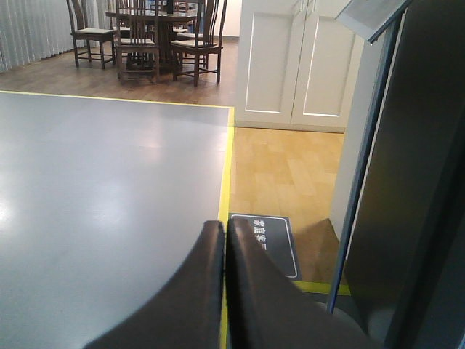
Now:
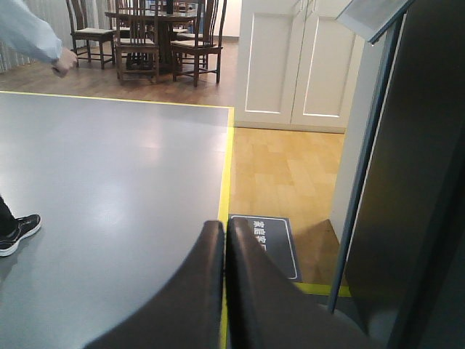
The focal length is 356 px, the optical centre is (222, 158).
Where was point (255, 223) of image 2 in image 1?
[255, 222]
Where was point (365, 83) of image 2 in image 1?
[364, 82]
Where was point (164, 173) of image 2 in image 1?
[164, 172]
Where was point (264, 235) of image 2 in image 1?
[264, 234]
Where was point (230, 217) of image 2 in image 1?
[230, 217]
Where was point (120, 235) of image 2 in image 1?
[121, 234]
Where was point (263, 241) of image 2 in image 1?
[263, 239]
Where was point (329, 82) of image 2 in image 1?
[329, 82]
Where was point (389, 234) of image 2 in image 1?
[388, 233]
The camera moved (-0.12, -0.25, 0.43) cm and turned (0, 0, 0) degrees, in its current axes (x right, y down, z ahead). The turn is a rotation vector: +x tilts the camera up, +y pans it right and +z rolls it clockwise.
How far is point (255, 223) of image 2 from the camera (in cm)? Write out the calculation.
Match in image 1: (255, 222)
Lens distortion: small
Corrected for the turn = (255, 222) rotated by (0, 0, 0) degrees = (255, 222)
Shift in y = 222 − 223 = -1 px, too small to triangulate
Depth by eye ≈ 173.7 cm
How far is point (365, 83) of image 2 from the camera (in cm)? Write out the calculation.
Match in image 1: (364, 82)
Lens distortion: small
Corrected for the turn = (364, 82) rotated by (0, 0, 0) degrees = (364, 82)
Shift in x = 364 − 365 = -1 px, too small to triangulate
Depth by eye ≈ 143.2 cm
